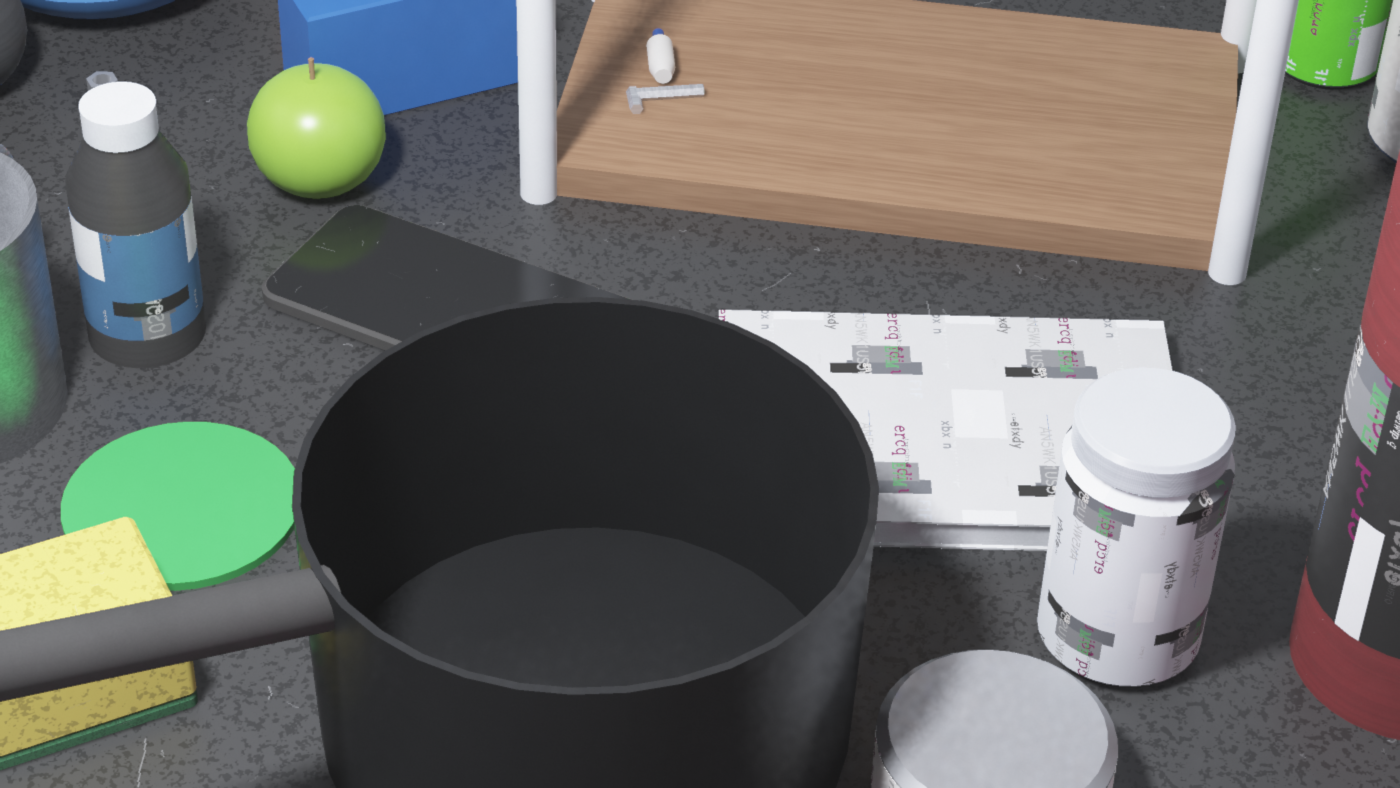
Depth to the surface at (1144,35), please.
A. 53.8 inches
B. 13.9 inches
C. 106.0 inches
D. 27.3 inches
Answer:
A
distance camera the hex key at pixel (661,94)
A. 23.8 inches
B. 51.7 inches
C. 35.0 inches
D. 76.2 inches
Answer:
B
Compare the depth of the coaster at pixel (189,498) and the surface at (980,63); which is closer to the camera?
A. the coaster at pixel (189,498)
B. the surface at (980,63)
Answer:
A
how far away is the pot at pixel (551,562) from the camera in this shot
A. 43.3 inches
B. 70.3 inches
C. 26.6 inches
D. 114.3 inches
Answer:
A
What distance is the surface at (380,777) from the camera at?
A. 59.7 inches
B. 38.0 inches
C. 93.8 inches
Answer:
B
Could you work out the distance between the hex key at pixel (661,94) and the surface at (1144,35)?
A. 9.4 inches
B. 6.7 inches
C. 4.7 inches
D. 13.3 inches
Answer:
A
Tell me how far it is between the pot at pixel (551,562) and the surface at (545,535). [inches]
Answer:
0.6 inches
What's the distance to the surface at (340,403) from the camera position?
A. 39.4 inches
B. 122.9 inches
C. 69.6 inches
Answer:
A
